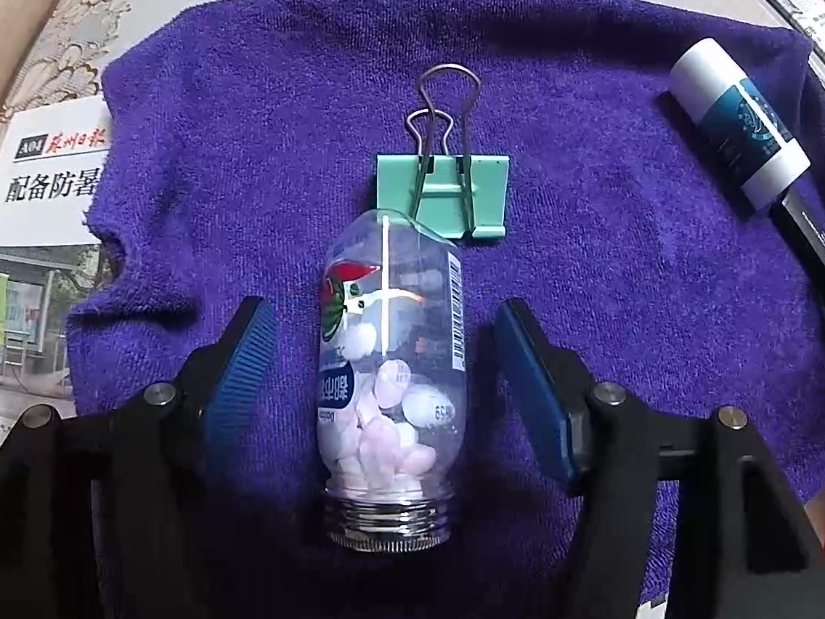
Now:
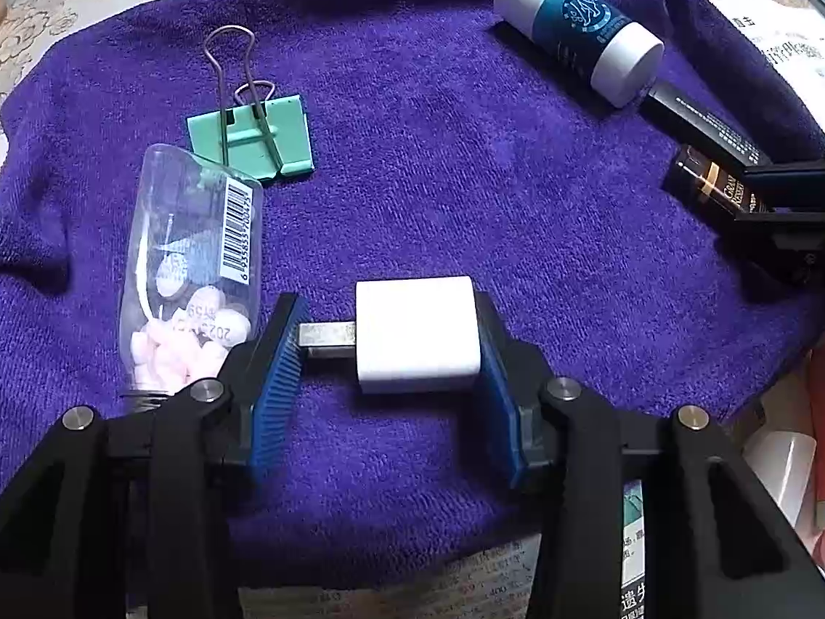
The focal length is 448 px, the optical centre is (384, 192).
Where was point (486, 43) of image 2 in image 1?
[653, 116]
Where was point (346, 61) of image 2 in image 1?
[525, 107]
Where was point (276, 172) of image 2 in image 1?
[464, 232]
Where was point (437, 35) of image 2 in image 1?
[611, 97]
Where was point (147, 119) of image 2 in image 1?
[299, 128]
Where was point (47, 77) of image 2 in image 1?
[178, 54]
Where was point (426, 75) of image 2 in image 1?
[605, 144]
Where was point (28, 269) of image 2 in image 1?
[164, 314]
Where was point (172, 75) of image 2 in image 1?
[332, 80]
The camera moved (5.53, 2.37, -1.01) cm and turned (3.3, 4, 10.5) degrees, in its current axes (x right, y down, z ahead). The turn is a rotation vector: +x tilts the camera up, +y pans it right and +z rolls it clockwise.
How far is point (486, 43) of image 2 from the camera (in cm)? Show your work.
In image 1: (653, 116)
Lens distortion: too large to triangulate
Estimated depth ~ 19.4 cm
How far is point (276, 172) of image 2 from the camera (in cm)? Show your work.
In image 1: (464, 232)
Lens distortion: small
With the camera's turn undone = (464, 232) rotated by (-3.3, -4, -10.5) degrees = (441, 245)
Disparity in x = 441 - 276 = 165 px
Pixels from centre = 441 - 384 = 57 px
Depth = (focal length * move right - pixels from centre * move ahead) / disparity = (448 * 5.53 - 57 * (-1.01)) / 165 = (2477.44 - (-57.57)) / 165 = 2535.01 / 165 = 15.4 cm
